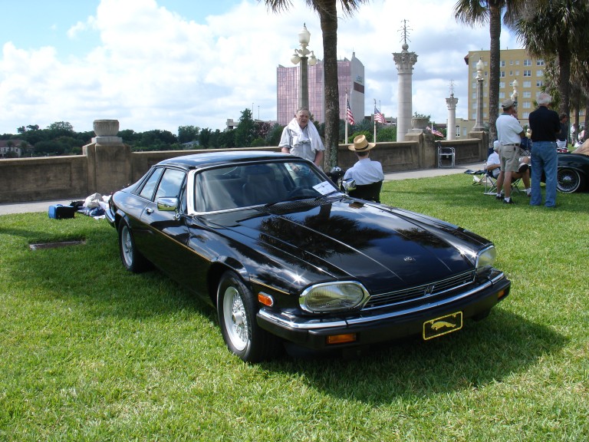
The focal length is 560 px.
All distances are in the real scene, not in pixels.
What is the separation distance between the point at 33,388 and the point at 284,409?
155 centimetres

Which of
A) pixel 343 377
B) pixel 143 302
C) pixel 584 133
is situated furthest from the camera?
pixel 584 133

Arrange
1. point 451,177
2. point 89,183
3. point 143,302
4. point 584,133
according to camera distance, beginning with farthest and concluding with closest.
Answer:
point 584,133, point 451,177, point 89,183, point 143,302

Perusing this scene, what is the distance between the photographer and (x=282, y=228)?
4.03 metres

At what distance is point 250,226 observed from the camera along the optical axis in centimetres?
411

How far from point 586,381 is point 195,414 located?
220 cm

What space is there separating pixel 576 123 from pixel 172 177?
181ft

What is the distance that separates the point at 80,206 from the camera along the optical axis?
35.8ft

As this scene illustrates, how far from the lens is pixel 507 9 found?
17.9 m

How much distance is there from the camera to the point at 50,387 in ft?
11.1

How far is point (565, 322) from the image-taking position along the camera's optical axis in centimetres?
411

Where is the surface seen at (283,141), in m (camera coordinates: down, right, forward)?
(-1.20, -0.17, 8.49)

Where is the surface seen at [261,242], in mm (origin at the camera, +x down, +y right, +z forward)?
(145, -221, 3732)

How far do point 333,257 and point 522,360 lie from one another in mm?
1342

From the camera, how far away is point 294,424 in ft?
9.45

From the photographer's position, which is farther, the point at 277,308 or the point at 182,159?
the point at 182,159

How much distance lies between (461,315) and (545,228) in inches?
198

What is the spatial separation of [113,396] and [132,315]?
143cm

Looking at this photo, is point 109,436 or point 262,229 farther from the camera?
point 262,229

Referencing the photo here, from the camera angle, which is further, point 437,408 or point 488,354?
point 488,354

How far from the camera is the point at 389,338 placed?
3.16 metres

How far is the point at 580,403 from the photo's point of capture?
116 inches

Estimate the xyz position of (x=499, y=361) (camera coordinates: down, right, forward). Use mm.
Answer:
(875, 1282, 3520)
